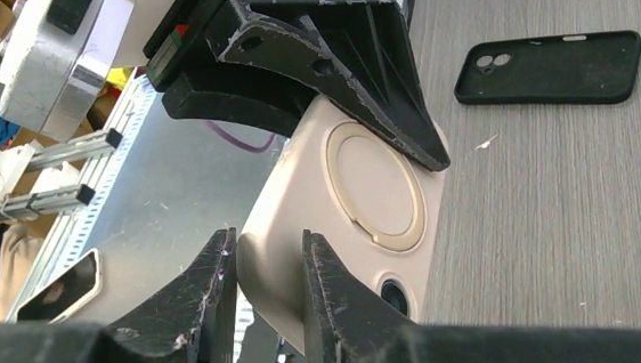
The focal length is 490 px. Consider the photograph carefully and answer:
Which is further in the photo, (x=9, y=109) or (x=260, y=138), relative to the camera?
(x=260, y=138)

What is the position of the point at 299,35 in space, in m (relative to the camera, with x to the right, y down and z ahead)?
(-0.008, -0.050, 0.170)

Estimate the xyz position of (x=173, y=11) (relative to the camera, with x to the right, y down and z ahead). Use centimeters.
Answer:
(-5.2, -6.0, 17.0)

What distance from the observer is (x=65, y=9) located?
0.124m

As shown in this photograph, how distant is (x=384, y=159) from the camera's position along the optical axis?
0.209m

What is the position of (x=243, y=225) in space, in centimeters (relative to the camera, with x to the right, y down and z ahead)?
(-9.1, 5.1, 57.4)

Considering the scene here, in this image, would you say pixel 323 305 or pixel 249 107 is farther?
pixel 249 107

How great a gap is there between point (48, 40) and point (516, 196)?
1.275 feet

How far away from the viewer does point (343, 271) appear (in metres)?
0.106

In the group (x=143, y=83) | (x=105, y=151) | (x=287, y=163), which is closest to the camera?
(x=287, y=163)

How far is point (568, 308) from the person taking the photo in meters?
0.363

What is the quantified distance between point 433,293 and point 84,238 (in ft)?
1.814

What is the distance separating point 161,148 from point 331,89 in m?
0.620

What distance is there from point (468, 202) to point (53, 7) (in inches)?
15.28

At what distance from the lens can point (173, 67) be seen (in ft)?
0.588

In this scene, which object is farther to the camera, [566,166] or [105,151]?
[105,151]

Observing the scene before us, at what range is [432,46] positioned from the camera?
583 mm

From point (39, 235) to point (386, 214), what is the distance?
0.911 meters

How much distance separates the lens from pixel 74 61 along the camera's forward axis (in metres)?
0.129

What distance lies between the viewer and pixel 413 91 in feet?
0.751

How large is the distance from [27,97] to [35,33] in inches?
0.87

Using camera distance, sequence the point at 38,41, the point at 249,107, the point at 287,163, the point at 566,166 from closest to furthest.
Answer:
the point at 38,41 < the point at 287,163 < the point at 249,107 < the point at 566,166

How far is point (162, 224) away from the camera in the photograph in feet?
2.138
